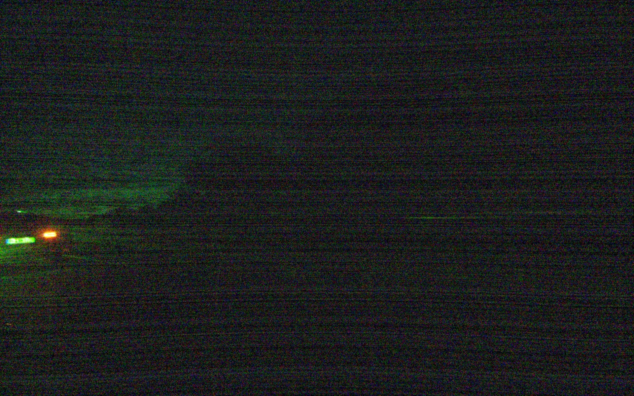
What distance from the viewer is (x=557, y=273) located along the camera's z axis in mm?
7922

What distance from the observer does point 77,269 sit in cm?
815

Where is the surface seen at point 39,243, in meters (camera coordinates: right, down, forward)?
(-6.29, 0.86, 7.33)

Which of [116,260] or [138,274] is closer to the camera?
[138,274]

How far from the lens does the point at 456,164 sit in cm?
3380

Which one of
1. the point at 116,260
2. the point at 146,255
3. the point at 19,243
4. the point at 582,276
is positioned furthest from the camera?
the point at 146,255

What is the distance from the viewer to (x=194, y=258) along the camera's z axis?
33.0 ft

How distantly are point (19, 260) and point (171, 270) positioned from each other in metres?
3.06

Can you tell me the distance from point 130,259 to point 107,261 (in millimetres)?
578

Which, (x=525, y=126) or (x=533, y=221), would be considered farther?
(x=533, y=221)

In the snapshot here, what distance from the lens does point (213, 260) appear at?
962 cm

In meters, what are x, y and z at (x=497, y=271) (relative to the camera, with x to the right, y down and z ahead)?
(4.51, 1.63, 8.10)

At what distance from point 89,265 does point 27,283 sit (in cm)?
206

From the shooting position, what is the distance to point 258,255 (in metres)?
7.10

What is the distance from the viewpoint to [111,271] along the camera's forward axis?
25.5ft

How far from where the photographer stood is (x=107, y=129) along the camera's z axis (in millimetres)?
25323

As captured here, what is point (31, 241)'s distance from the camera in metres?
7.22

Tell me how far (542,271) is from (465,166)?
93.9 ft

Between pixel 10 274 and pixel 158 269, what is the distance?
3056 mm

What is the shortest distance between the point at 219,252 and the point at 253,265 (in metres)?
1.33

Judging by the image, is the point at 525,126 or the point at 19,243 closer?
the point at 19,243

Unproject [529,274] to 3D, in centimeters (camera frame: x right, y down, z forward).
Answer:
(504, 161, 769)

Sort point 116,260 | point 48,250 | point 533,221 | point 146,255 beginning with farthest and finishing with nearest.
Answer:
1. point 533,221
2. point 146,255
3. point 116,260
4. point 48,250
